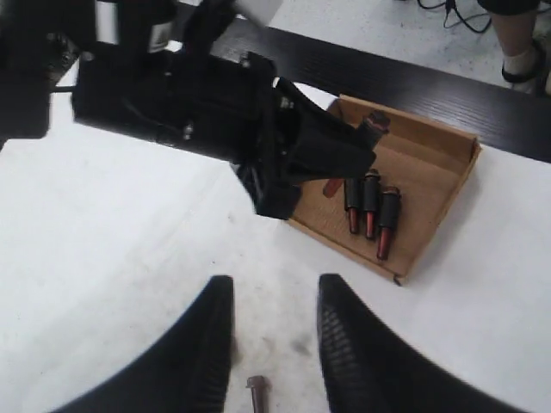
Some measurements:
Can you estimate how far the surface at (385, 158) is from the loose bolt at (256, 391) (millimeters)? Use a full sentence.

The segment joining the loose bolt at (256, 391) and the surface at (385, 158) has a length of 270 mm.

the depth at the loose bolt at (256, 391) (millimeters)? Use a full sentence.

The distance from the camera to the loose bolt at (256, 391) is 399 mm.

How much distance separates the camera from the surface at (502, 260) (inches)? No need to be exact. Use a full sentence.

From the viewpoint of this photo, the surface at (502, 260) is 15 in away.

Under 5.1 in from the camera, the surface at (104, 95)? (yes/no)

no

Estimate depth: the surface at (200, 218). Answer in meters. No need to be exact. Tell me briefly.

The surface at (200, 218) sits 0.52 m from the camera.

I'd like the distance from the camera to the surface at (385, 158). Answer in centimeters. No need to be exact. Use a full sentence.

Relative to the camera, the surface at (385, 158) sits at a depth of 46 cm.

